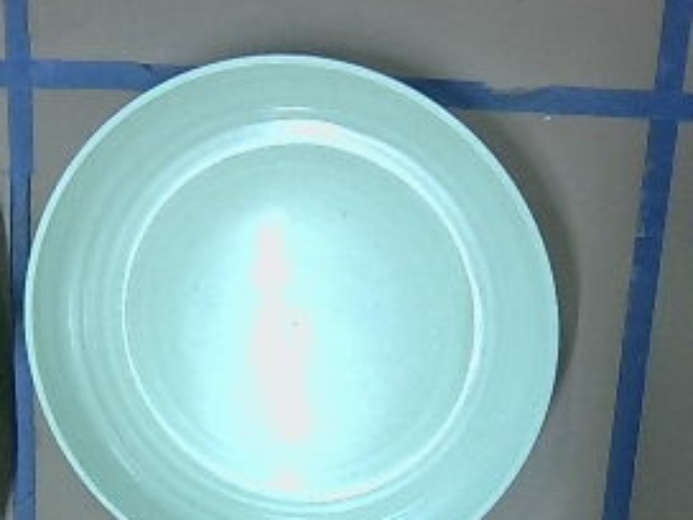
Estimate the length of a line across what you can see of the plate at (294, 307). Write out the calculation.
True size ≈ 19.4 cm
Edges: (26, 322), (556, 322)
Size in pixels = 556 - 26 = 530 px
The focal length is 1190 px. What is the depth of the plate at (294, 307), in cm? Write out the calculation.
Distance from the camera = focal length · true size / size in pixels = 1190 · 19.4 / 530 = 43.6 cm
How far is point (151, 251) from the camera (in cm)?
44.6
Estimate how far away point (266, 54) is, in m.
0.430
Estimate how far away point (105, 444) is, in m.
0.457
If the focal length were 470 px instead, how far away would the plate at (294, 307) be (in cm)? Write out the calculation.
Distance from the camera = focal length · true size / size in pixels = 470 · 19.4 / 530 = 17.2 cm
